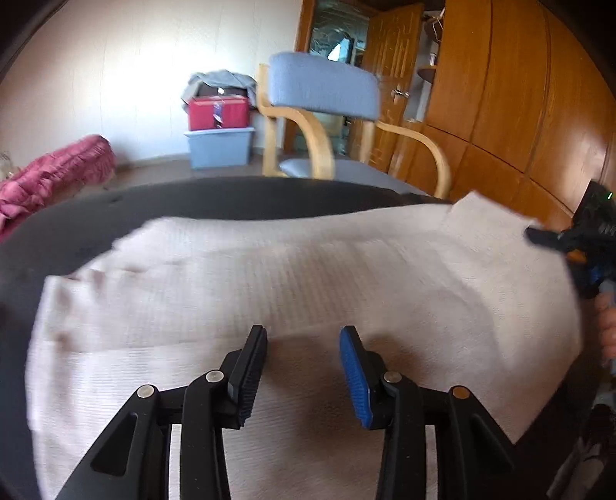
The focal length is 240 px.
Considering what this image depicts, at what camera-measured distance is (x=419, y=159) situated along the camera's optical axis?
129.7cm

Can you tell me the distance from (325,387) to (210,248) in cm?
13.3

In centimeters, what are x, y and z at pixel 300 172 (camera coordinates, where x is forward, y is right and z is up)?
(67.8, -0.9, 29.0)

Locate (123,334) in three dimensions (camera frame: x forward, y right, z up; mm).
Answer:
(111, -112, -41)

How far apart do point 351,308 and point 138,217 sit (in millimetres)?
281

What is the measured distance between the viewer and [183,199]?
29.0cm

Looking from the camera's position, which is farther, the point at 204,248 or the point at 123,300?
the point at 204,248

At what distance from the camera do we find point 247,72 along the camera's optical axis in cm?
157.6

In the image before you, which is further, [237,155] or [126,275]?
[237,155]

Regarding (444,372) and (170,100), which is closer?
(444,372)

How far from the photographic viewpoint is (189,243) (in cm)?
17.9

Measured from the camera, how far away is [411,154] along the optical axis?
4.463 ft

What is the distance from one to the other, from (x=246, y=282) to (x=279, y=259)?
0.101ft

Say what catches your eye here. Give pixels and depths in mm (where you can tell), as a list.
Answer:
- chair (323, 89): 631 mm
- pale ribbed garment (300, 277): 155 mm
- red box (218, 112): 1479 mm
- door (389, 77): 1533 mm
- crumpled pink quilt (54, 169)
- pale blue storage bin (220, 148): 1720 mm

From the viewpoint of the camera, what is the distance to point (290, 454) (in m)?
0.077

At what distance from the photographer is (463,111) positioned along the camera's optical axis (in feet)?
2.816

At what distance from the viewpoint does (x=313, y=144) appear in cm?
41.9

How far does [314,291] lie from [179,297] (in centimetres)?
8.8
